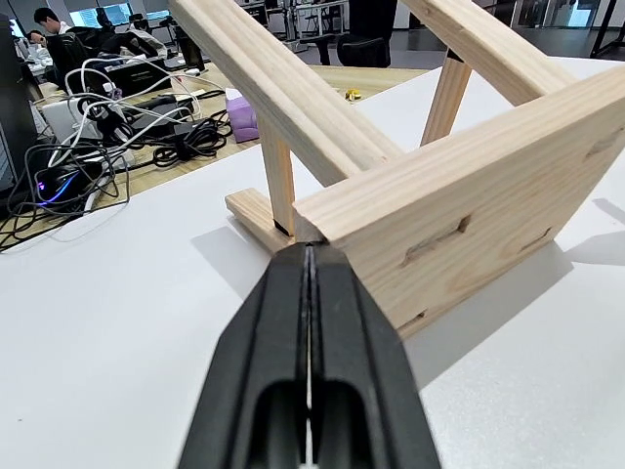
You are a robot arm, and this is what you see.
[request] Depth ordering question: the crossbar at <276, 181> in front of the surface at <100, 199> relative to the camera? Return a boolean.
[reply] true
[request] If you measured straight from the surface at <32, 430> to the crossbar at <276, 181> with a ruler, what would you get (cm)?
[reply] Around 23.8 cm.
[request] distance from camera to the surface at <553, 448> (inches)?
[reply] Maybe 6.2 in.
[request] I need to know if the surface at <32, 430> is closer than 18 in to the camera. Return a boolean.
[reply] true
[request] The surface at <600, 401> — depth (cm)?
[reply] 17.2 cm or so.
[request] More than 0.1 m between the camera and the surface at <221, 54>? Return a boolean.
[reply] true
